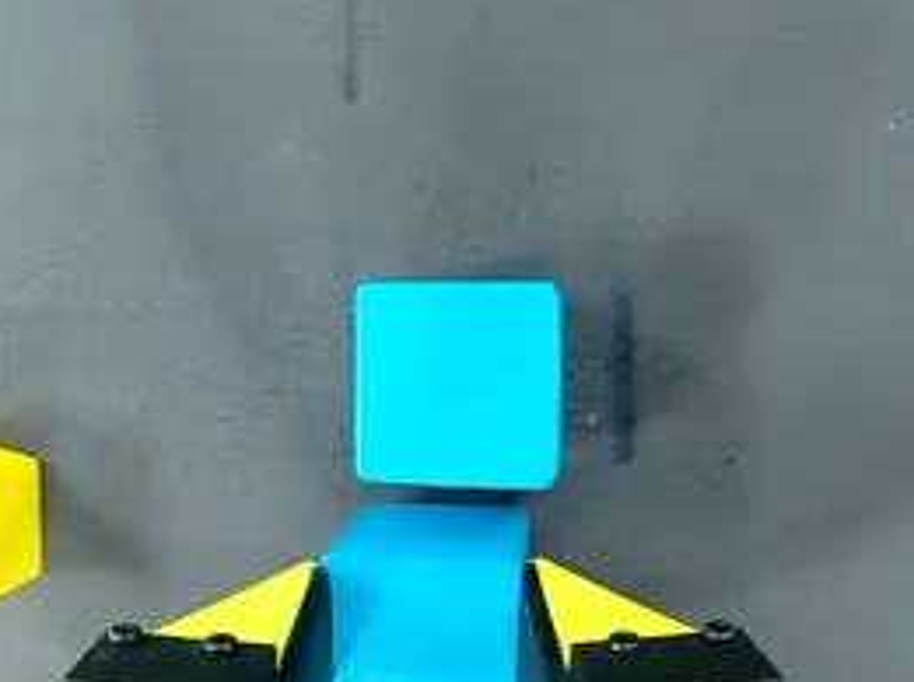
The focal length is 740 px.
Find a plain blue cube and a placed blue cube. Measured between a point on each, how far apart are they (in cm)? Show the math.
Plain blue cube: at (453, 354), depth ≈ 10.5 cm
Placed blue cube: at (421, 575), depth ≈ 9.9 cm
Difference in the image plane ≈ 3.1 cm
Depth difference = 10.5 - 9.9 = 0.6 cm
Total distance = √(difference in the image plane² + depth difference²) = √(3.1² + 0.6²) = 3.2 cm
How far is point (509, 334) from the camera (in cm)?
10.4
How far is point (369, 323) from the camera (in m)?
0.107
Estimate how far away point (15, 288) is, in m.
0.150
